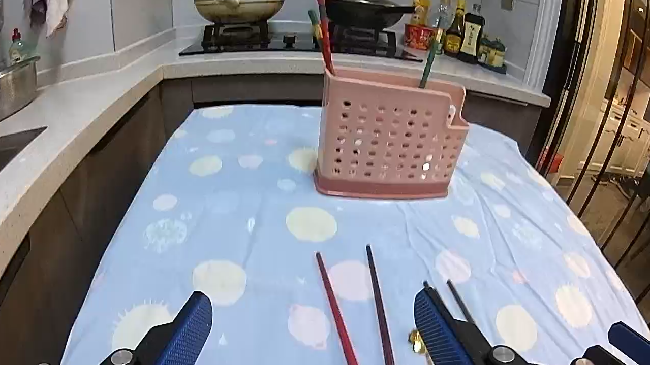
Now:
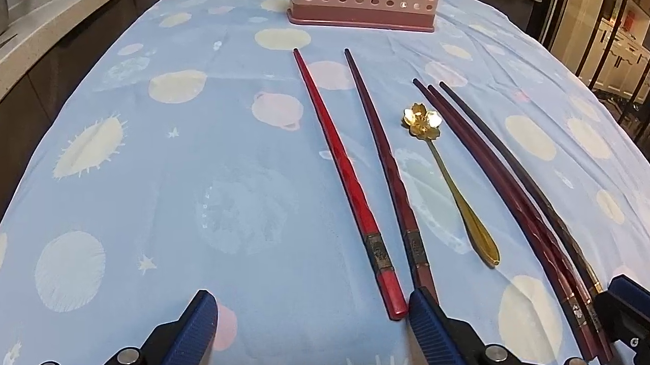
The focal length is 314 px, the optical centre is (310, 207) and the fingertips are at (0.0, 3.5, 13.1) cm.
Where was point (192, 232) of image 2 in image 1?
out of view
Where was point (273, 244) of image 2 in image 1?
out of view
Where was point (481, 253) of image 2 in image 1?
out of view
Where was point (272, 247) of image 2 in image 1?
out of view
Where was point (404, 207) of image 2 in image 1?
out of view
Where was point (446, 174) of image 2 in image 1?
out of view
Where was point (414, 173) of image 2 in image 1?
out of view
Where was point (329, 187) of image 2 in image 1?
out of view
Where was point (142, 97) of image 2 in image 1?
[186, 287]
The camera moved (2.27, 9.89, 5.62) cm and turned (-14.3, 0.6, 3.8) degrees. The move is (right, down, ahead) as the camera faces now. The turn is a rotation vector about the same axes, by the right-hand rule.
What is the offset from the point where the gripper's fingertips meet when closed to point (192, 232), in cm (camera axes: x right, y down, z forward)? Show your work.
Match in image 1: out of view, so can't triangulate
Depth ~ 14.2 cm
Right of the camera ~ -5.6 cm
Down from the camera ~ 1.2 cm
Offset = (right, down, depth) - fingertips = (-5.6, 1.2, 14.2) - (0.0, 3.5, 13.1) = (-5.6, -2.3, 1.1) cm
Between the fingers? no
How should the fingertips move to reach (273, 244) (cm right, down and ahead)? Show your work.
Match in image 1: out of view, so can't triangulate
Depth ~ 14.0 cm
Right of the camera = (x - centre x) * depth / focal length = (273 - 310) * 14.0 / 314 = -1.6 cm
Down from the camera = (y - centre y) * depth / focal length = (244 - 207) * 14.0 / 314 = 1.6 cm
Offset = (right, down, depth) - fingertips = (-1.6, 1.6, 14.0) - (0.0, 3.5, 13.1) = (-1.6, -1.9, 0.9) cm
Between the fingers? maybe
